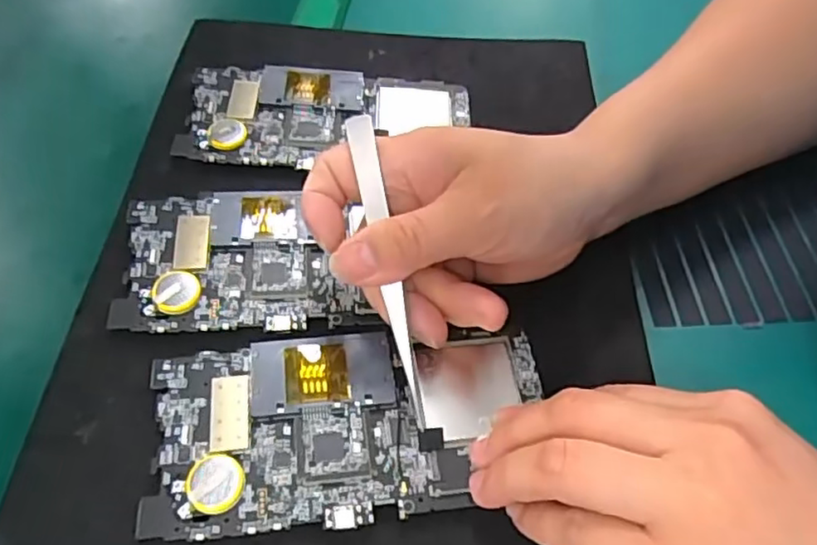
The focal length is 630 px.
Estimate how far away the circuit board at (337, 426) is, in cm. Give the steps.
Edge pixels: (155, 421), (543, 392)
Real size ≈ 15.3 cm
Apparent size = √((543 - 155)² + (421 - 392)²) = 389 px
Depth = focal length · real size / apparent size = 630 · 15.3 / 389 = 24.8 cm
